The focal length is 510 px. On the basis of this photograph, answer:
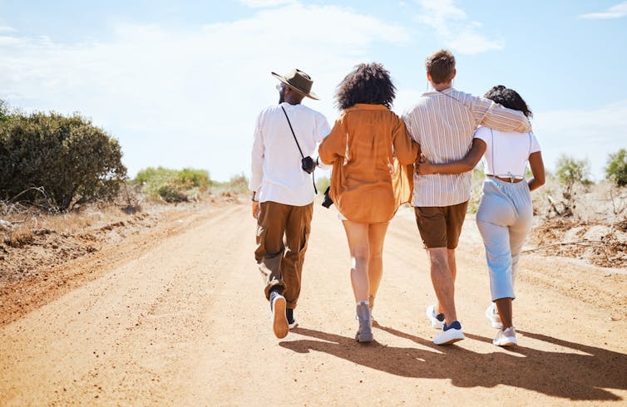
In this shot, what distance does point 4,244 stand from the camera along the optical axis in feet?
26.3

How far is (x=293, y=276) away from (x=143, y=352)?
1.46 metres

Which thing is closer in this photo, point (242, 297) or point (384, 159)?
point (384, 159)

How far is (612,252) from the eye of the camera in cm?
780

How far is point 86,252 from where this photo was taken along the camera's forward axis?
935 cm

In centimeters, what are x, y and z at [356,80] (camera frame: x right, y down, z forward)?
(37, -106, 439)

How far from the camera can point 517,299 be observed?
5.86 meters

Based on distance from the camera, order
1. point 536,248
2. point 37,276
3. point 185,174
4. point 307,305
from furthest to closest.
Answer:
point 185,174
point 536,248
point 37,276
point 307,305

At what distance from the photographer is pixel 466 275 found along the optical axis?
729 centimetres

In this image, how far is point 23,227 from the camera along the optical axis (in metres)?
9.08

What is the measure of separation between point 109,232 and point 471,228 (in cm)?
855

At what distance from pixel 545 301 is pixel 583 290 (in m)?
0.74

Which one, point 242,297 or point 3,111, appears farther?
point 3,111

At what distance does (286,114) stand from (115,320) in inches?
103

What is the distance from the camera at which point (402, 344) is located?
4.35 metres

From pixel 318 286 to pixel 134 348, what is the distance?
284cm

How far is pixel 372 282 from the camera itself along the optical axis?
480cm

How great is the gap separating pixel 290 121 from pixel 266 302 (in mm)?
2180

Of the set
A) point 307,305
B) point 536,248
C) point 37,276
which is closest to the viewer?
point 307,305

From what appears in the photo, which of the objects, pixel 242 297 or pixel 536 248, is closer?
pixel 242 297

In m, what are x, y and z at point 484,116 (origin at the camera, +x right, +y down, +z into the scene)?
(1.44, -0.73, 4.30)

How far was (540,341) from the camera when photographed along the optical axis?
4352 millimetres

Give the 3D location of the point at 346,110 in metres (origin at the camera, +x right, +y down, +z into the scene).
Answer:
(0.28, -0.79, 4.38)
